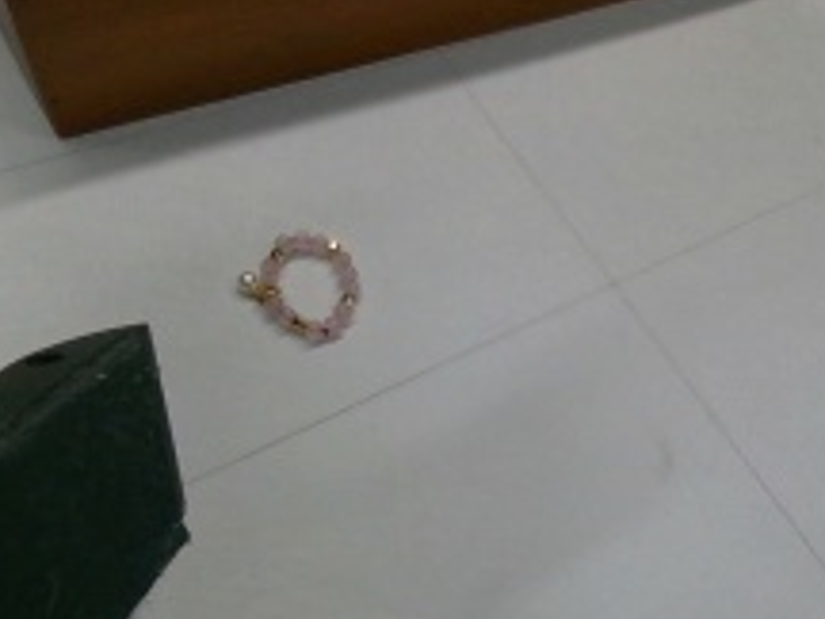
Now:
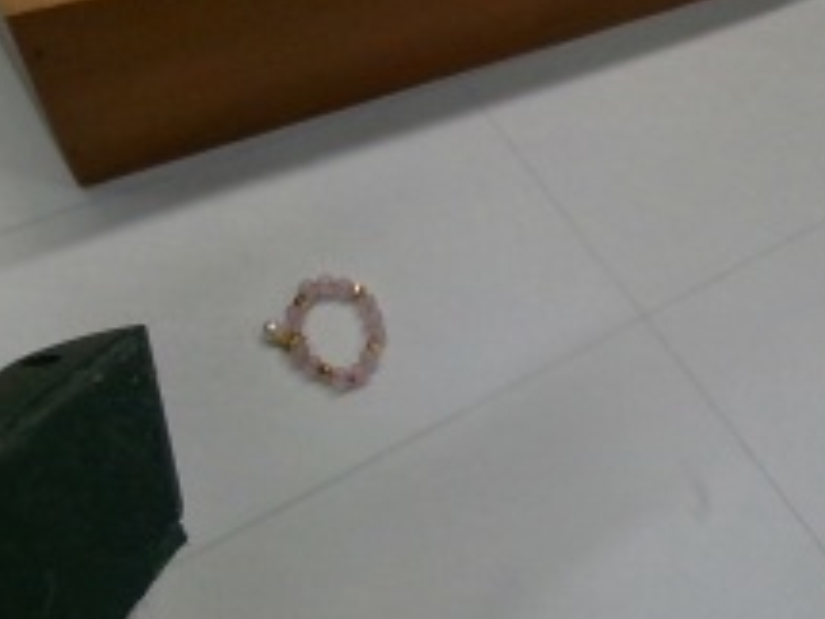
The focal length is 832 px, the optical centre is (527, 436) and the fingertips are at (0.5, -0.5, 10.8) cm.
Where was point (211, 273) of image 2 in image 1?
[189, 225]
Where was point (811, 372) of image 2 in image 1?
[778, 344]
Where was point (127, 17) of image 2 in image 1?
out of view
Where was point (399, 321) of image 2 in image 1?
[373, 278]
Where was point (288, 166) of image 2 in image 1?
[267, 126]
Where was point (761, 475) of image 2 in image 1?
[726, 439]
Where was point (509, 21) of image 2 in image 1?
out of view
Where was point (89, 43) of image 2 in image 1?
out of view
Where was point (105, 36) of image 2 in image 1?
out of view
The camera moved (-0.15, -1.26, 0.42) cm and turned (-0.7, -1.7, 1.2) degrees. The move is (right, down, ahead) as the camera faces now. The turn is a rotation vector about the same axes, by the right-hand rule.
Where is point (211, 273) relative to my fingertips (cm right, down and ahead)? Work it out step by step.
In image 1: (189, 225)
Lens distortion: small
Without the rotation = (189, 225) rotated by (0.7, 1.7, -1.2) degrees = (212, 223)
Parallax in y = 223 - 273 = -50 px
Pixels from centre = 223 - 436 = -213 px
Depth = (focal length × move down - pixels from centre × move ahead) / parallax = (832 × (-1.26) - (-213) × 0.42) / (-50) = (-1048.32 - (-89.46)) / (-50) = -958.86 / (-50) = 19.2 cm
Right of the camera = (x - centre x) × depth / focal length = (211 - 527) × 19.2 / 832 = -7.3 cm
Down from the camera = (y - centre y) × depth / focal length = (273 - 436) × 19.2 / 832 = -3.8 cm
Offset = (right, down, depth) - fingertips = (-7.3, -3.8, 19.2) - (0.5, -0.5, 10.8) = (-7.8, -3.3, 8.4) cm
Would the fingertips close on that exact spot? no
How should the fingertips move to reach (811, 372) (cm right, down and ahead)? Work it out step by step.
In image 1: (778, 344)
Lens distortion: small
Without the rotation = (778, 344) rotated by (0.7, 1.7, -1.2) degrees = (803, 327)
Parallax in y = 327 - 372 = -45 px
Pixels from centre = 327 - 436 = -109 px
Depth = (focal length × move down - pixels from centre × move ahead) / parallax = (832 × (-1.26) - (-109) × 0.42) / (-45) = (-1048.32 - (-45.78)) / (-45) = -1002.54 / (-45) = 22.3 cm
Right of the camera = (x - centre x) × depth / focal length = (811 - 527) × 22.3 / 832 = 7.6 cm
Down from the camera = (y - centre y) × depth / focal length = (372 - 436) × 22.3 / 832 = -1.7 cm
Offset = (right, down, depth) - fingertips = (7.6, -1.7, 22.3) - (0.5, -0.5, 10.8) = (7.1, -1.2, 11.5) cm
Would the fingertips close on that exact spot? no
